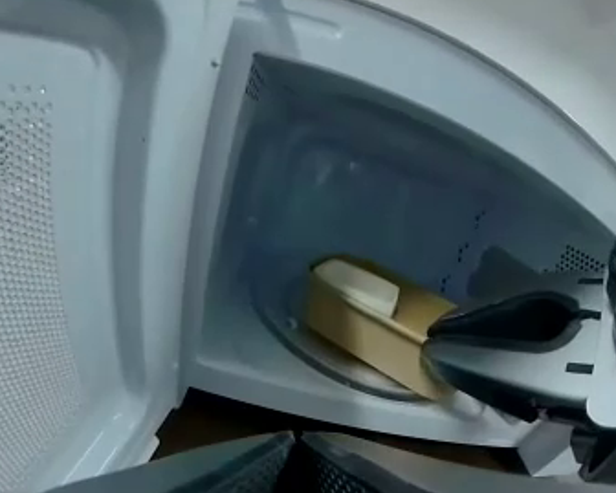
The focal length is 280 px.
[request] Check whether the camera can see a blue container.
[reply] no
[request] What's the distance to the point at <365, 336> from the camera position, in centimetres?
[reply] 19.5
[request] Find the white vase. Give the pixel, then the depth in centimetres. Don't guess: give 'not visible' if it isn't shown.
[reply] not visible
[request] Check whether the tan food container lies at a greater depth than the point at <490, 83>. Don't guess: give 'not visible' if it isn't shown.
[reply] yes
[request] Guess how far the point at <327, 365> is from the lens. (in centimetres)
[reply] 19.9
